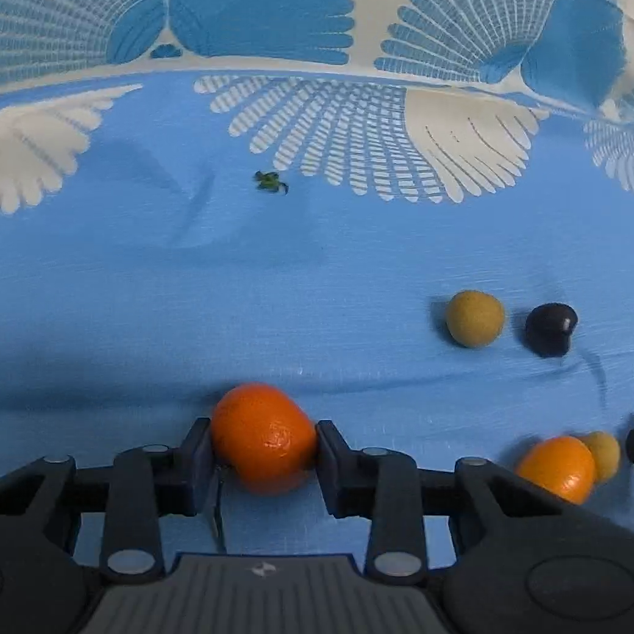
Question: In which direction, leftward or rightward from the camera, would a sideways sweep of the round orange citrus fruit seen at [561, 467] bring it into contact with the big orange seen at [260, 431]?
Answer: leftward

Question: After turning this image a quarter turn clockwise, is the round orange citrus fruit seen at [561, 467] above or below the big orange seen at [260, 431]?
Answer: below

